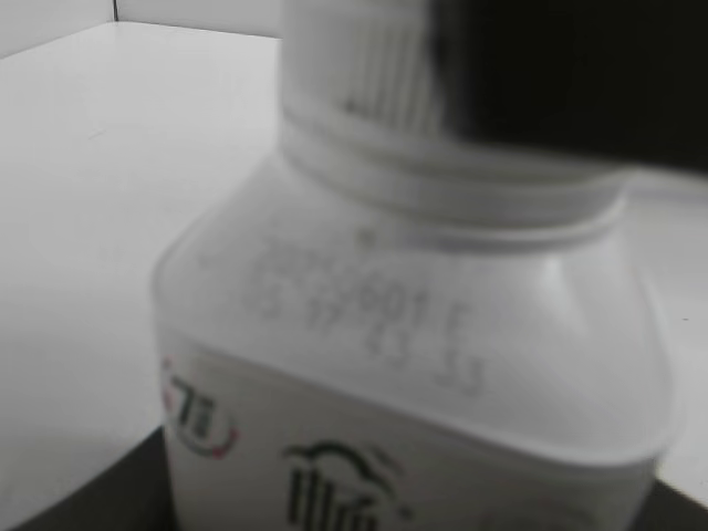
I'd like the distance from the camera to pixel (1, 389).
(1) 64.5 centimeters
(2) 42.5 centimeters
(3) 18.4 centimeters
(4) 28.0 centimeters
3
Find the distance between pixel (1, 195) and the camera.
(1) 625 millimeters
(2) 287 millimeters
2
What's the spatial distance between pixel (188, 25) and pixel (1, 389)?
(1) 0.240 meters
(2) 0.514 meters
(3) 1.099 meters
2
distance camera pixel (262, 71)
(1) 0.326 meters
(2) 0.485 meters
2
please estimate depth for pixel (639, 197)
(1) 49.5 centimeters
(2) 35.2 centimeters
2
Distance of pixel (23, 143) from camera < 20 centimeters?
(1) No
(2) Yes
1
